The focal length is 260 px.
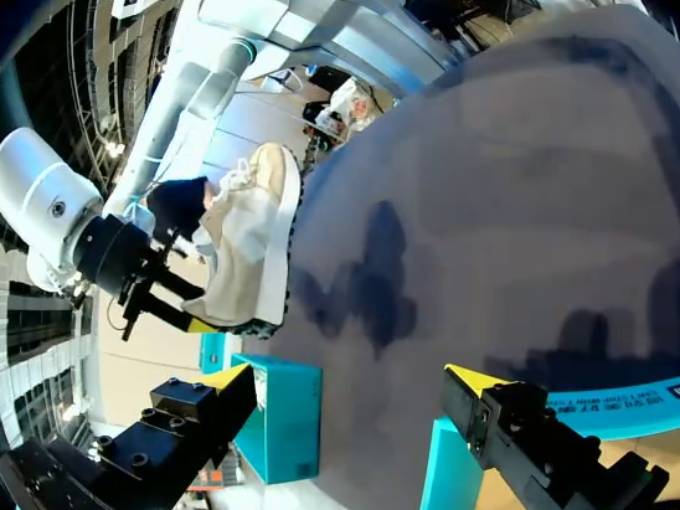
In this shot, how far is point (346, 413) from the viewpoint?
472 millimetres

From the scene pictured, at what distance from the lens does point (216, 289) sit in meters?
0.261

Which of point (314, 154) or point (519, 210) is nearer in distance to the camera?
point (519, 210)

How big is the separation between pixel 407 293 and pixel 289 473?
498 mm

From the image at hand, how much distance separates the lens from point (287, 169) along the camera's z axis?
13.23 inches

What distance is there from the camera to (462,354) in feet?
1.052

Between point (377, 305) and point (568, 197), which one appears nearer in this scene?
point (568, 197)

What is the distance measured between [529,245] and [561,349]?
14.1 cm

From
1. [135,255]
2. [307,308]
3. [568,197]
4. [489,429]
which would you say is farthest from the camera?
[307,308]

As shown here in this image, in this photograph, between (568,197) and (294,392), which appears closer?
(568,197)

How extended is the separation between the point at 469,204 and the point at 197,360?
2542mm

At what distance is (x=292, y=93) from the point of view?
2.759m

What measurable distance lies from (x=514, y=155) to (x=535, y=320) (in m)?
0.244

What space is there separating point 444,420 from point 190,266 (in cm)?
237.5

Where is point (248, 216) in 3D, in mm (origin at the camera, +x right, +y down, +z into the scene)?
(-107, -46, 295)

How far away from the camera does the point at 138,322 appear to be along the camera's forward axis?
1790 millimetres

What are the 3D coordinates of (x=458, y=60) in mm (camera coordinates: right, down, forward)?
(454, -782, 746)

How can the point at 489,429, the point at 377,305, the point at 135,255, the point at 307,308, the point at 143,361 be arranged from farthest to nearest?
the point at 143,361 > the point at 307,308 > the point at 377,305 > the point at 135,255 > the point at 489,429

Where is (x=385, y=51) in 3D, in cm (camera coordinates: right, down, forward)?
(13.9, -67.0, 65.9)

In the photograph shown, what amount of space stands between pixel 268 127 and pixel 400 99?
2174 millimetres

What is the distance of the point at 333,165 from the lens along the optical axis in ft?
2.590

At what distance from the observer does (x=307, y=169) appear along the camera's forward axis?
9.400 ft

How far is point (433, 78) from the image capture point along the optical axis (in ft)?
2.480
